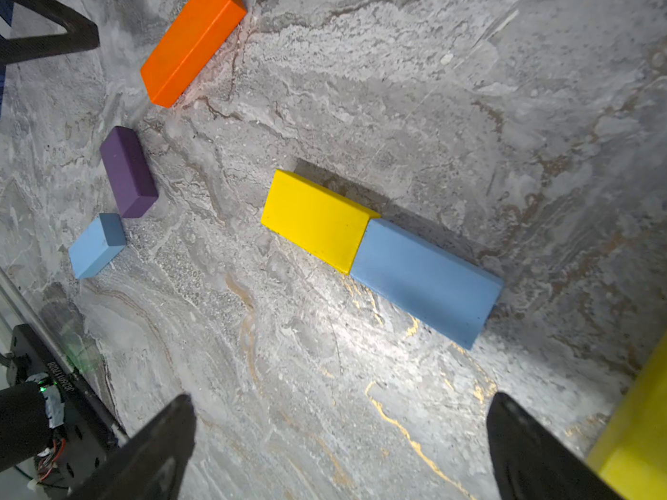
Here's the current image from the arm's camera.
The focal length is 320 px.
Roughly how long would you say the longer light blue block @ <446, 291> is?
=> It's 2.3 inches long.
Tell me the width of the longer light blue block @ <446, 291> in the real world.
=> Maybe 1.2 inches.
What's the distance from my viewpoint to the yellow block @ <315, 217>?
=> Roughly 6.3 inches from the viewpoint.
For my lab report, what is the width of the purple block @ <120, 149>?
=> Close to 1.2 inches.
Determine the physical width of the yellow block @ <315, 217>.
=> I'd put it at 1.2 inches.
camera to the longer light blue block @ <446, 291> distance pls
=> It's roughly 5.2 inches from the lens.
